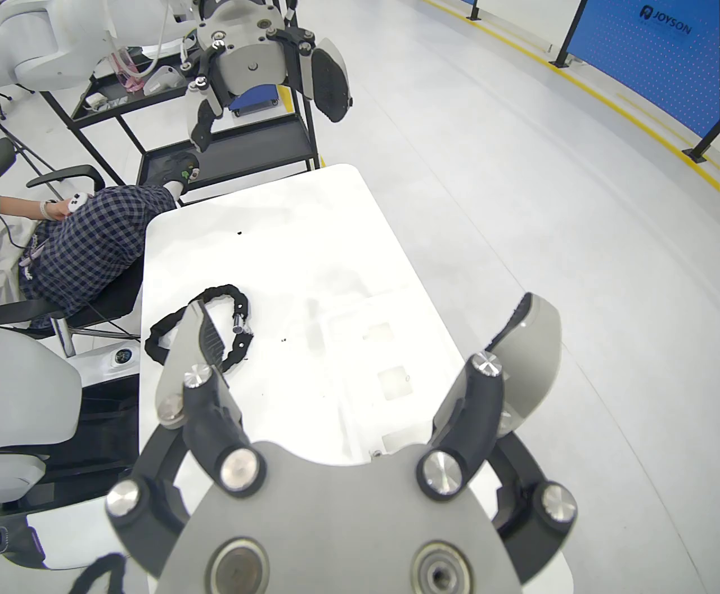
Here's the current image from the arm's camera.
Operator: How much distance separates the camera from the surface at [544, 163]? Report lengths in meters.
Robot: 1.615 meters
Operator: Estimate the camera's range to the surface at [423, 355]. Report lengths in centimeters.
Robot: 47.3 centimeters
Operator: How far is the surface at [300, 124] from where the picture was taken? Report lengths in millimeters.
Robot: 1259 millimeters
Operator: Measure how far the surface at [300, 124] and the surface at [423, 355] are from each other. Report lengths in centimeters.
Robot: 124.7 centimeters
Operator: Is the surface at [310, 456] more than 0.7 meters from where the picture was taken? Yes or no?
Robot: no
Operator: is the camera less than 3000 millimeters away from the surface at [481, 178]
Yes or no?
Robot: yes
